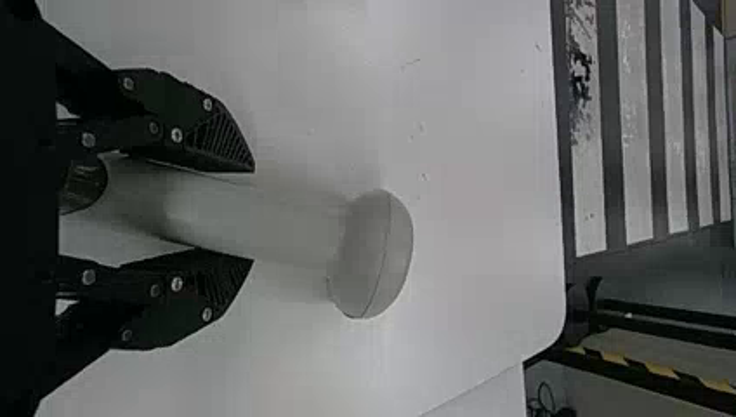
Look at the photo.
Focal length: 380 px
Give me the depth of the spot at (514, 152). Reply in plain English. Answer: Seen from the camera, the spot at (514, 152) lies at a depth of 36.8 cm.
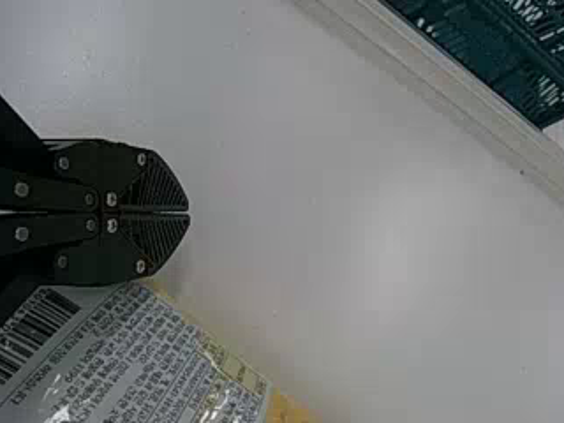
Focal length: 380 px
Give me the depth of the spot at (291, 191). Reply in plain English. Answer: Seen from the camera, the spot at (291, 191) lies at a depth of 26.2 cm.
